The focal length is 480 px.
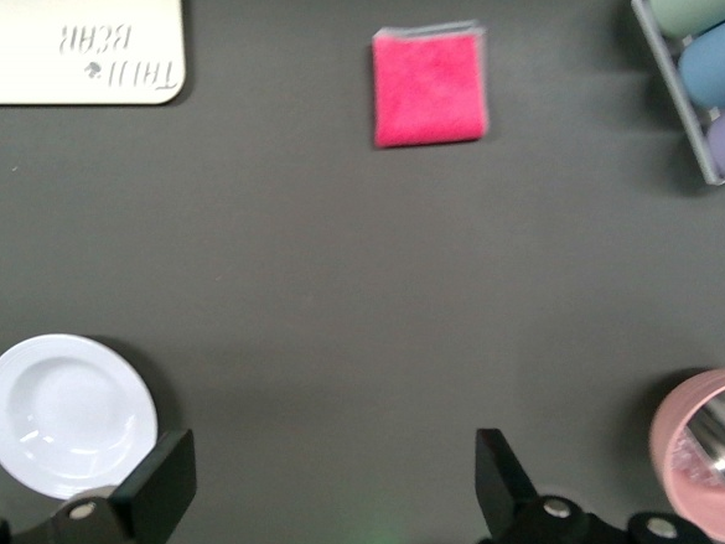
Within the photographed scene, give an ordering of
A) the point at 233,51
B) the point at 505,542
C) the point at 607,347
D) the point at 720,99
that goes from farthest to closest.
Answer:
the point at 607,347 → the point at 233,51 → the point at 720,99 → the point at 505,542

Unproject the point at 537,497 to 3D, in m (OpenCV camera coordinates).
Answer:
(0.041, 0.053, 0.111)

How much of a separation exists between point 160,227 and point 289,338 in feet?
0.67

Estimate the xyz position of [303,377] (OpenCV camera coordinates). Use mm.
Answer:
(-75, 132, 600)

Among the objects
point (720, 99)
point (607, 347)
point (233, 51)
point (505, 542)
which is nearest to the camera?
point (505, 542)

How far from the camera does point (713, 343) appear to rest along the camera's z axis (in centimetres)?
57.6

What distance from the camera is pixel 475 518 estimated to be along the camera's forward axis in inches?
24.60

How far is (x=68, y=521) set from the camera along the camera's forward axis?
101mm

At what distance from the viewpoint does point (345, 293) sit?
1.902 feet

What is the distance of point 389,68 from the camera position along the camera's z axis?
515 mm

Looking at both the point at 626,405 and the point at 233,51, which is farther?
the point at 626,405

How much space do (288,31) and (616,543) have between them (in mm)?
555

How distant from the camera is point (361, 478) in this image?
0.62 metres

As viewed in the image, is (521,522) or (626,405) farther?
(626,405)

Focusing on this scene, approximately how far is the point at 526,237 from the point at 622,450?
0.30 metres

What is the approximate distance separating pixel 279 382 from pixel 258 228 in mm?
194

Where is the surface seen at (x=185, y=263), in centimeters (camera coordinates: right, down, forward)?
(-21.5, -1.1, 58.0)

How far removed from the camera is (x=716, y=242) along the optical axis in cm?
55.6

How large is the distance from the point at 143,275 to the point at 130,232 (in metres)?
0.05

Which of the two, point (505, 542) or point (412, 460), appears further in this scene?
point (412, 460)

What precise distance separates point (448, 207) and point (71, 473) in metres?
0.58

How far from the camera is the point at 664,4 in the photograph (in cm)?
44.6

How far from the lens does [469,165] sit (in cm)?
54.9
